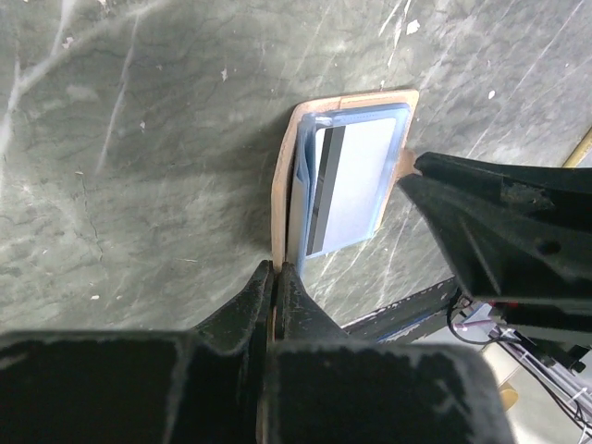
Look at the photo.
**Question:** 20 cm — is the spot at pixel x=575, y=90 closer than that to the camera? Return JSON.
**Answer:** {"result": false}

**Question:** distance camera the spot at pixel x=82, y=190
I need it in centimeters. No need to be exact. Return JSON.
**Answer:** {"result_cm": 14}

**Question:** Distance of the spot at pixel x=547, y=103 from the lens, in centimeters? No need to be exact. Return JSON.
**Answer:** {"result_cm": 32}

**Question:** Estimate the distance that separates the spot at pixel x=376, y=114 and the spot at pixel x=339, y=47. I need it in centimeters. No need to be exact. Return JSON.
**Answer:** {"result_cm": 4}

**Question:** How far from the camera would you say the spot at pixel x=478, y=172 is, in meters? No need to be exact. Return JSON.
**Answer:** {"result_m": 0.19}

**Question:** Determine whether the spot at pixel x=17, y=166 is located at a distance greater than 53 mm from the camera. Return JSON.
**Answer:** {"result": true}

